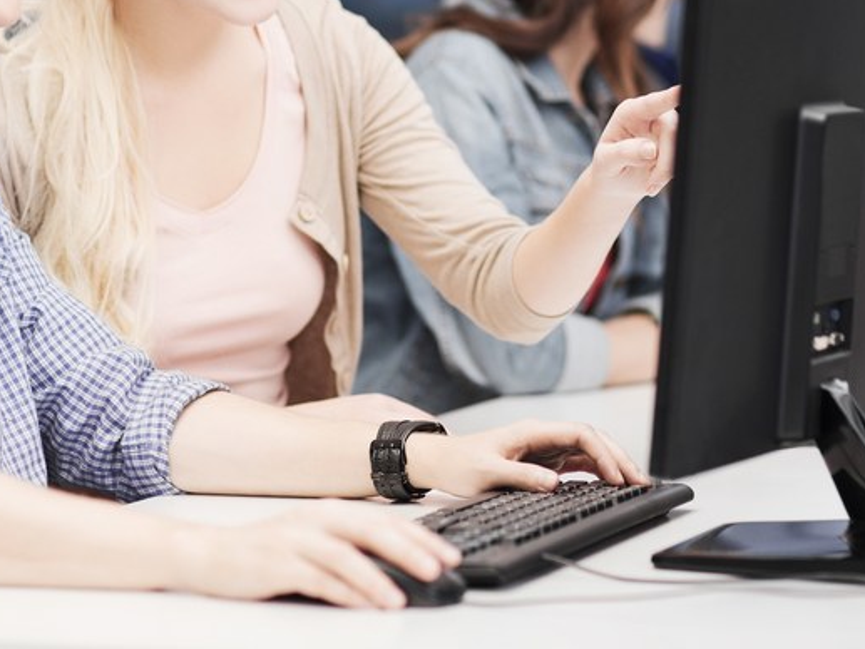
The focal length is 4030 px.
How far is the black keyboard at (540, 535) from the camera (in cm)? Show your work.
Endpoints: (460, 556), (692, 488)
Actual size ≈ 15.9 cm
Size in pixels = √((692 − 460)² + (556 − 488)²) = 242 px
Depth = focal length × actual size / size in pixels = 4030 × 15.9 / 242 = 264.8 cm
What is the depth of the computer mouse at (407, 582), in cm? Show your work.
Endpoints: (367, 556), (462, 599)
Actual size ≈ 6.5 cm
Size in pixels = √((462 − 367)² + (599 − 556)²) = 104 px
Depth = focal length × actual size / size in pixels = 4030 × 6.5 / 104 = 251.9 cm
